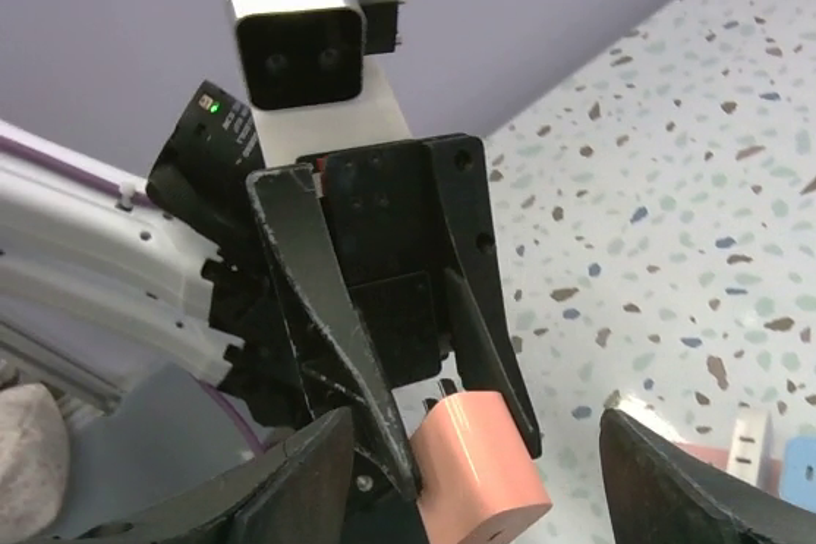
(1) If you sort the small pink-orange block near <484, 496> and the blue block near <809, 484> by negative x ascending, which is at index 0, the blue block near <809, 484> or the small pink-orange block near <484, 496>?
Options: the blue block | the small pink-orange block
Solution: the blue block
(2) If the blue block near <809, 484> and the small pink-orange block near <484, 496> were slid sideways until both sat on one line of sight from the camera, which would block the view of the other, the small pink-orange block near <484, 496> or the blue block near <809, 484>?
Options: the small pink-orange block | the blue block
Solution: the small pink-orange block
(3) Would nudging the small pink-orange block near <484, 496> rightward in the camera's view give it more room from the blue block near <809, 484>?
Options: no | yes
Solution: no
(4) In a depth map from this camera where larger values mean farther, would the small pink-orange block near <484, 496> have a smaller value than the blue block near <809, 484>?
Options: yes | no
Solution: yes
